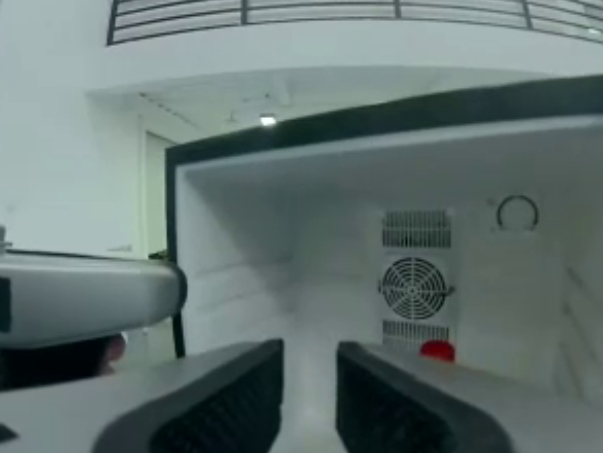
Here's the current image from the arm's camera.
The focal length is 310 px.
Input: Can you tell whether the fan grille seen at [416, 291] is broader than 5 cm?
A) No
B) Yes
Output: B
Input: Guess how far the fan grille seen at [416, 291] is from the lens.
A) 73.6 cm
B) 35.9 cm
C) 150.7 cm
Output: B
